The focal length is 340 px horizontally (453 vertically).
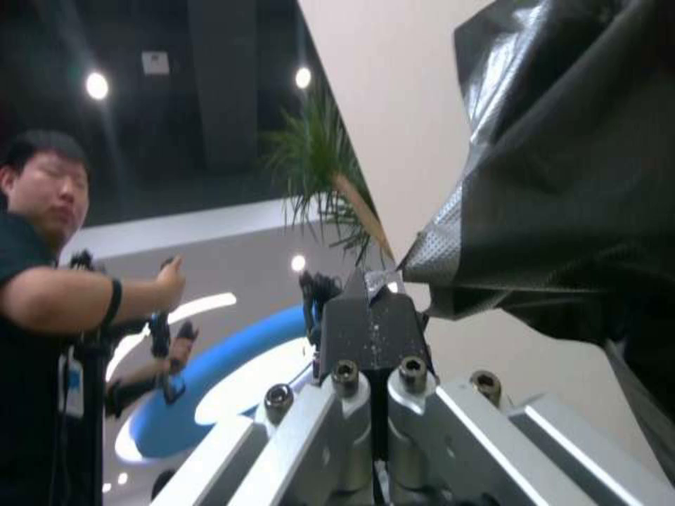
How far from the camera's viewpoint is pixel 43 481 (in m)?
0.786

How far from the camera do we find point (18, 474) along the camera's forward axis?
29.70 inches

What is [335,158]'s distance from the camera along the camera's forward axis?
153.5 cm

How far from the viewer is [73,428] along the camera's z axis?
86.4cm

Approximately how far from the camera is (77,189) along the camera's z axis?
1.030 m

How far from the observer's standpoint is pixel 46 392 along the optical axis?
82.2cm

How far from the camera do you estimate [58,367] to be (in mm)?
855

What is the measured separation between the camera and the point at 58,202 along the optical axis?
3.190 feet

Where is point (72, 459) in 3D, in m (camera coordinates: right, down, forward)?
(-0.666, 0.381, 0.848)

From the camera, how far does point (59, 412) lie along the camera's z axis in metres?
0.839
